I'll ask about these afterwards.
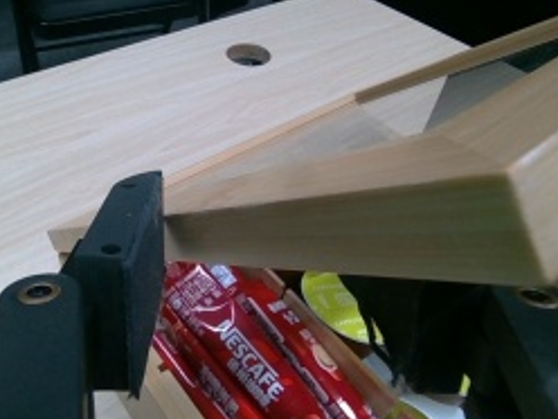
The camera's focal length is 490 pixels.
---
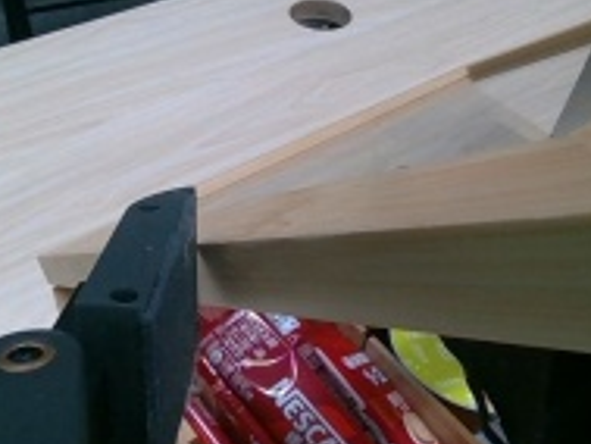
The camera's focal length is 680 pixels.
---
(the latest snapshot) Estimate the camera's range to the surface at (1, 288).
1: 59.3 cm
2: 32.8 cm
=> 2: 32.8 cm
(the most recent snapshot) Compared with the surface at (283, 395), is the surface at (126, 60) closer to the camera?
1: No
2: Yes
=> 1: No
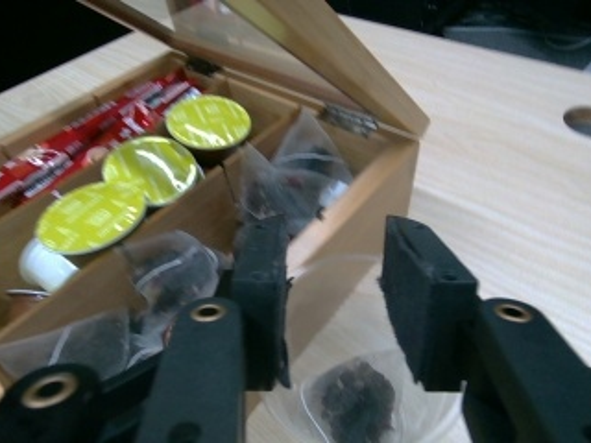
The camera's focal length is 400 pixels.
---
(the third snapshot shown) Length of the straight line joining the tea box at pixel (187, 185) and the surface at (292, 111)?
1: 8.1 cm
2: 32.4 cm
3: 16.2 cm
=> 1: 8.1 cm
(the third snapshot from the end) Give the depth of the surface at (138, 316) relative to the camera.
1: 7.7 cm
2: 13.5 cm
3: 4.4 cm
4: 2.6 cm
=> 1: 7.7 cm
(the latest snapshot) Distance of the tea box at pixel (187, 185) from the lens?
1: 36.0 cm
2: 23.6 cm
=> 2: 23.6 cm
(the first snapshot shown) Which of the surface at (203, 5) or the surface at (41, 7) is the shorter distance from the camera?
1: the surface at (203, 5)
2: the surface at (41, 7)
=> 2: the surface at (41, 7)
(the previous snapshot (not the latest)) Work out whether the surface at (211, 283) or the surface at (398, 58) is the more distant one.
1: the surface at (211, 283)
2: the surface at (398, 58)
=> 2: the surface at (398, 58)
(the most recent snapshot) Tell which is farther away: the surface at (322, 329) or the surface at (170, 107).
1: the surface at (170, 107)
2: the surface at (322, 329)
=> 1: the surface at (170, 107)
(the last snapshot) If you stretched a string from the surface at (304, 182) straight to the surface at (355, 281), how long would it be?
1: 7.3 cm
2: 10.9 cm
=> 1: 7.3 cm
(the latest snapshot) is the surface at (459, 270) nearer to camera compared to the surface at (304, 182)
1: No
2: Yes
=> 2: Yes
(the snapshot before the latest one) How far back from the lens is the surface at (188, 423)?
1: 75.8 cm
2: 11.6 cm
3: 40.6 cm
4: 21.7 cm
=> 4: 21.7 cm
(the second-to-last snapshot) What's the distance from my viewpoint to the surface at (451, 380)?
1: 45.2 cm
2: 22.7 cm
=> 2: 22.7 cm
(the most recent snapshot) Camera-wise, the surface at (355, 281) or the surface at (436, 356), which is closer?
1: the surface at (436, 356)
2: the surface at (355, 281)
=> 1: the surface at (436, 356)
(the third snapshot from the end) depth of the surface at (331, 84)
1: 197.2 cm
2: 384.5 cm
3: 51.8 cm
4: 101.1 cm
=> 3: 51.8 cm
